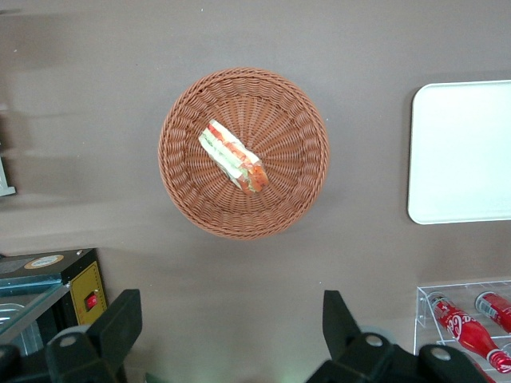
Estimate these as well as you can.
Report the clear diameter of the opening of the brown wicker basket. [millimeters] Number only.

277

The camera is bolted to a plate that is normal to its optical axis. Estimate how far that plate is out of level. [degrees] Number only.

10

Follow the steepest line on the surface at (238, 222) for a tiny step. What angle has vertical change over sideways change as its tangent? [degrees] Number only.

53

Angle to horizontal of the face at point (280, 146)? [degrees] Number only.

3

